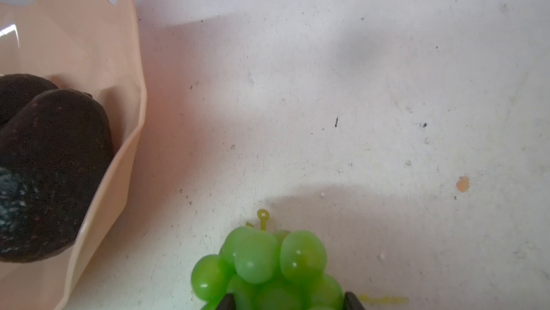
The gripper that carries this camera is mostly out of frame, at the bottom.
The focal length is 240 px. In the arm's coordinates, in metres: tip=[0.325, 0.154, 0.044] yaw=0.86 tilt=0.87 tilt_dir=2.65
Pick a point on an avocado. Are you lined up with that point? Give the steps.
Avocado: at (23, 192)
Spot straight below the gripper: (300, 296)
Error right in the image ~ -0.124 m
Error up in the image ~ 0.046 m
Image right, in the arm's axes = (cos(yaw), sin(yaw)) = (cos(0.86), sin(0.86)) = (0.652, 0.758)
Image up, in the arm's axes = (-sin(yaw), cos(yaw)) = (-0.758, 0.652)
Move = error right * image right + error up * image up = -0.124 * (0.652, 0.758) + 0.046 * (-0.758, 0.652) = (-0.116, -0.064) m
New position = tip + move = (0.325, 0.154) + (-0.116, -0.064) = (0.209, 0.090) m
Length of the move = sqrt((-0.116)**2 + (-0.064)**2) = 0.132 m
Lined up (within 0.02 m)? 0.132 >= 0.02, so no
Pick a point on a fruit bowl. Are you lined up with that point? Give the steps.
Fruit bowl: at (67, 38)
Spot straight below the gripper: (300, 296)
Error right in the image ~ -0.164 m
Error up in the image ~ 0.164 m
Image right, in the arm's axes = (cos(yaw), sin(yaw)) = (cos(0.86), sin(0.86)) = (0.652, 0.758)
Image up, in the arm's axes = (-sin(yaw), cos(yaw)) = (-0.758, 0.652)
Move = error right * image right + error up * image up = -0.164 * (0.652, 0.758) + 0.164 * (-0.758, 0.652) = (-0.231, -0.017) m
New position = tip + move = (0.325, 0.154) + (-0.231, -0.017) = (0.094, 0.137) m
Length of the move = sqrt((-0.231)**2 + (-0.017)**2) = 0.232 m
Lined up (within 0.02 m)? 0.232 >= 0.02, so no
